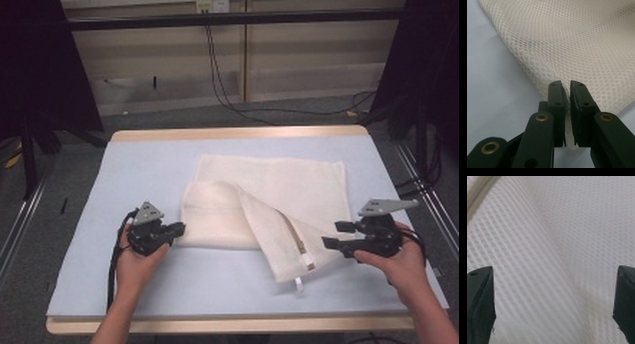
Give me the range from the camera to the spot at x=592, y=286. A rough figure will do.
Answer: ~19 centimeters
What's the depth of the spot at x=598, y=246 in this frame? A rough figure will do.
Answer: ~21 centimeters
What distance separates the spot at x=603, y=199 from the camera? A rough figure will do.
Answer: ~24 centimeters
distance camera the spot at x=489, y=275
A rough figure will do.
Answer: ~9 centimeters
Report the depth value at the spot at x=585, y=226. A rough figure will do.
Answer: ~23 centimeters
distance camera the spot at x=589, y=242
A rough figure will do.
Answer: ~22 centimeters
